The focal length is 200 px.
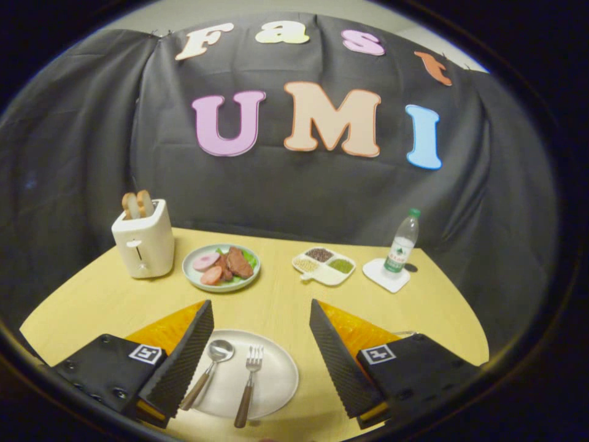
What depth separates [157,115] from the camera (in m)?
0.61

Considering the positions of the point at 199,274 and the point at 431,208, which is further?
the point at 431,208

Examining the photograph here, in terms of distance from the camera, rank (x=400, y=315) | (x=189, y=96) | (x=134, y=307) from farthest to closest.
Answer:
(x=189, y=96), (x=400, y=315), (x=134, y=307)

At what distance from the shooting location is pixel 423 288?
1.513ft

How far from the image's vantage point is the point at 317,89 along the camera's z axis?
1.905ft

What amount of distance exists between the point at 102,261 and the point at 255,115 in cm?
78.9

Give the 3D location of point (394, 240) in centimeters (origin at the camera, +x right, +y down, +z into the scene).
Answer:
(28.1, 6.0, 51.0)

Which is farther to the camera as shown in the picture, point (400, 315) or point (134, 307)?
point (400, 315)

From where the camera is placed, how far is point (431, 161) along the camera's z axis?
2.057 feet

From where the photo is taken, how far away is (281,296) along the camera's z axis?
0.43 meters

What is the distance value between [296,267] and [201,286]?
0.25m

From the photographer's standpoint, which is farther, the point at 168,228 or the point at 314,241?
the point at 314,241

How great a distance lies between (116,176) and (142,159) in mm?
158

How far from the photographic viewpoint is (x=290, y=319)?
36.6 centimetres

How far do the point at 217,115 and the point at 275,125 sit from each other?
235mm

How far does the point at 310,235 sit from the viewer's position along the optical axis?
2.625 feet

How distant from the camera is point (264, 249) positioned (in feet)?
2.03

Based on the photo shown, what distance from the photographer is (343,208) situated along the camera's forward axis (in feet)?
2.44

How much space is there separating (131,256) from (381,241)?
867mm

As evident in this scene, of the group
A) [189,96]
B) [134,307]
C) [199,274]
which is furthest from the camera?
[189,96]

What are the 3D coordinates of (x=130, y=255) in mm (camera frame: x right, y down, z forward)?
(-394, 94, 365)

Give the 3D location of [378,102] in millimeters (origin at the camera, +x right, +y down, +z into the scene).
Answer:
(335, -510, 582)

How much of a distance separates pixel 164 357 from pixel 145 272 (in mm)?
478
